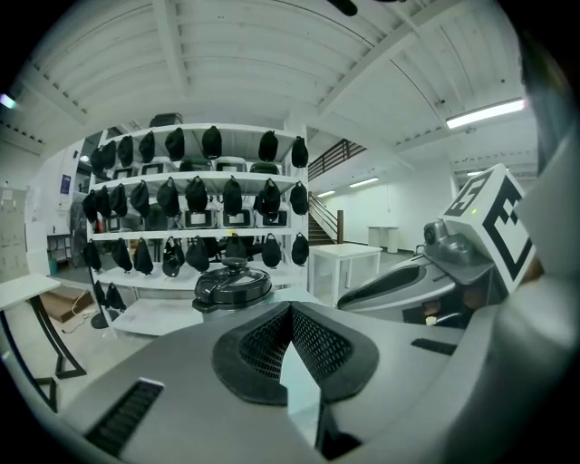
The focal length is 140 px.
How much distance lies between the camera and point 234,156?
1.381 metres

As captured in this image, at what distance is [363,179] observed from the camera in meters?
4.228

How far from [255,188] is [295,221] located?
0.512 m

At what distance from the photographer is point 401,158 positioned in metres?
2.490

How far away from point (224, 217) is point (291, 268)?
80.8cm

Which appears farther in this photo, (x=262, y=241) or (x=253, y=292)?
(x=262, y=241)

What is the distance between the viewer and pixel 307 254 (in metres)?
1.075

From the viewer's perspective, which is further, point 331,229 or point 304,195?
point 331,229

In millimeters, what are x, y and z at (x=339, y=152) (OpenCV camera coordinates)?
(1722, -2750, 4080)

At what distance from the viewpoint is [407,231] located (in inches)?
122.19

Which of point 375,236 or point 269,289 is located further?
point 375,236

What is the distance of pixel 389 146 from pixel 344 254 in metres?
2.867

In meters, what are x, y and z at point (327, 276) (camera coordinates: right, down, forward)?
(0.805, 0.878, 2.687)

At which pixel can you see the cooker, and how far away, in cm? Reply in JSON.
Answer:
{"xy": [233, 291], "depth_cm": 33.6}

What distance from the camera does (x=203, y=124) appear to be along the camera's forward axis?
2.646ft

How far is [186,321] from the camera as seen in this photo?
99.1 centimetres

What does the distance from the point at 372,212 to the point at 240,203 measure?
14.813 feet

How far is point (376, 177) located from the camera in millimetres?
3755
